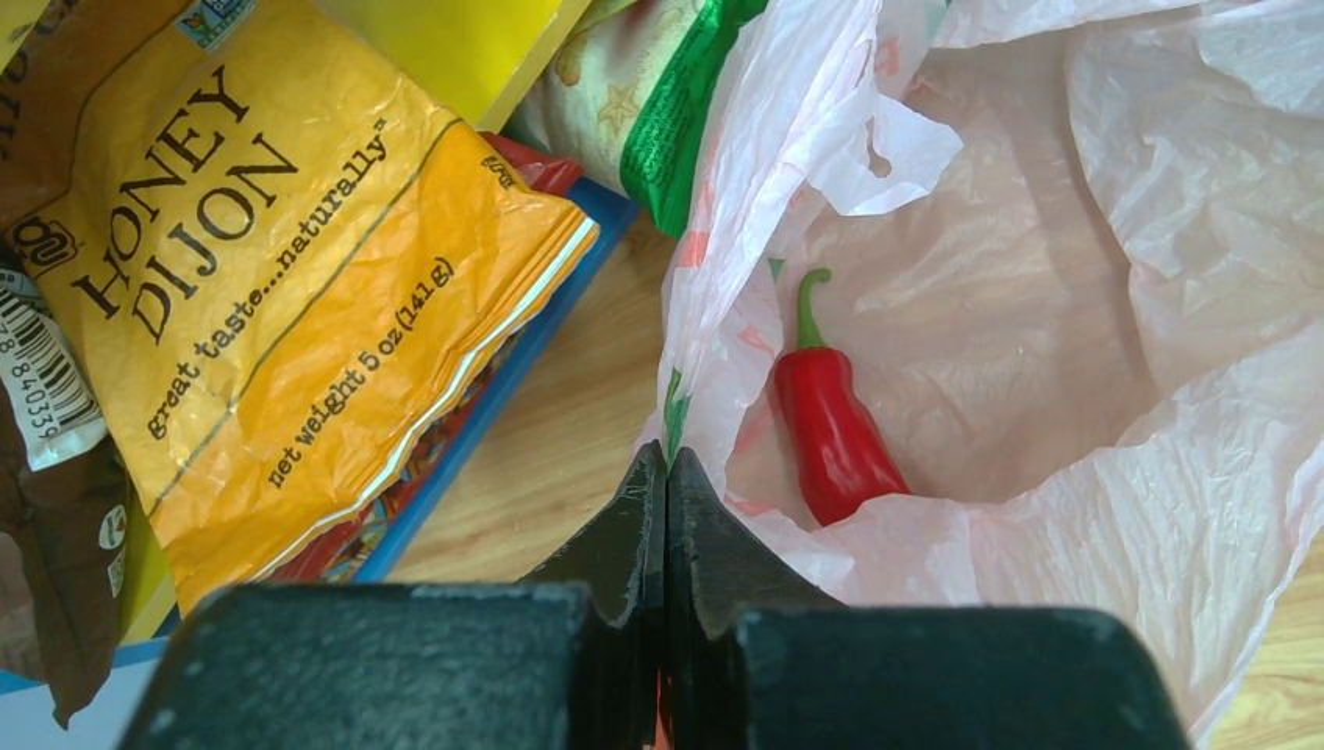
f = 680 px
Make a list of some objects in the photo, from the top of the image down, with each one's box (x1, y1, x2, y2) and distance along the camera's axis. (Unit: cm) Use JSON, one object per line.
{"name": "yellow honey dijon bag", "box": [0, 0, 596, 609], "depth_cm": 21.2}
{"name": "green snack bag", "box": [511, 0, 768, 236], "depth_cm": 28.0}
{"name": "red chili pepper", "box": [774, 269, 909, 527], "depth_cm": 29.7}
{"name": "brown snack bag", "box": [0, 291, 128, 727], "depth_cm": 21.0}
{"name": "yellow box", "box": [120, 497, 176, 644], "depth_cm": 25.4}

